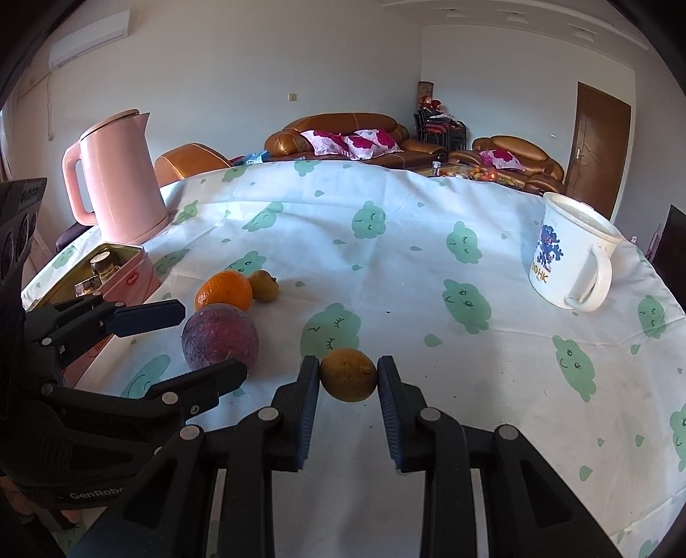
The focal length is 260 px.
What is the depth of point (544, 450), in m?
0.107
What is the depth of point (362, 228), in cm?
31.7
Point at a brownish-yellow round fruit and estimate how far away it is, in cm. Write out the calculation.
Location: (346, 371)
Endpoints: (348, 347), (348, 401)
Size in the image = 401 - 347 = 54 px
Real size ≈ 2.5 cm
Depth = focal length × real size / size in the image = 260 × 2.5 / 54 = 12.0 cm
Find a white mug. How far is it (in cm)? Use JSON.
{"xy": [570, 272], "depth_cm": 18.0}
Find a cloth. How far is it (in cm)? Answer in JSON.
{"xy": [380, 245], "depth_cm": 28.5}
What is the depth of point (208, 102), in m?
1.693
